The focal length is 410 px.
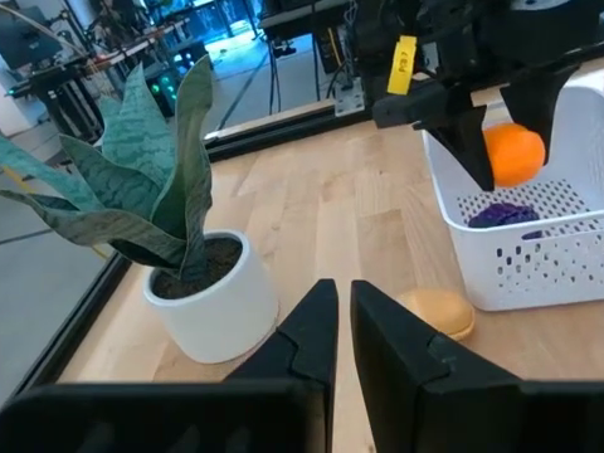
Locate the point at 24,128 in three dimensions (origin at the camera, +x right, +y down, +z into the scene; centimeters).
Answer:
(-298.6, -104.9, 440.4)

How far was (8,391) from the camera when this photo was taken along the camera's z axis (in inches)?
67.12

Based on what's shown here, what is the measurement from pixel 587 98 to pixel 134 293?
499 mm

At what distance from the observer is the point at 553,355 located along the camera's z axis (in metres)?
0.26

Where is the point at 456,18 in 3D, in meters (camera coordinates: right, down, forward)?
(0.107, -0.144, 0.279)

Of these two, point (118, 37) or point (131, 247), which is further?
point (118, 37)

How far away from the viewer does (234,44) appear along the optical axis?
4.38 meters

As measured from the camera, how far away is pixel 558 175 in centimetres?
39.4

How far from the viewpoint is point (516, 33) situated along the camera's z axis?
10.14 inches

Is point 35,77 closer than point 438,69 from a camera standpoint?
No

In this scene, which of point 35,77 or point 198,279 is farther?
point 35,77

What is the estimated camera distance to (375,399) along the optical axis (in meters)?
0.08

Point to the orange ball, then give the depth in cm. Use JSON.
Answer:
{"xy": [517, 150], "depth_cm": 30.8}

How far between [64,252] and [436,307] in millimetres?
2886

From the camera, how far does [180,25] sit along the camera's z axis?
4142mm

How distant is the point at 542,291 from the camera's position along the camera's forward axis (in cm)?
27.4

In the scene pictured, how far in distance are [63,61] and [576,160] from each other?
13.586ft

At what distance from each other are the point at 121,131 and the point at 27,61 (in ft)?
13.35
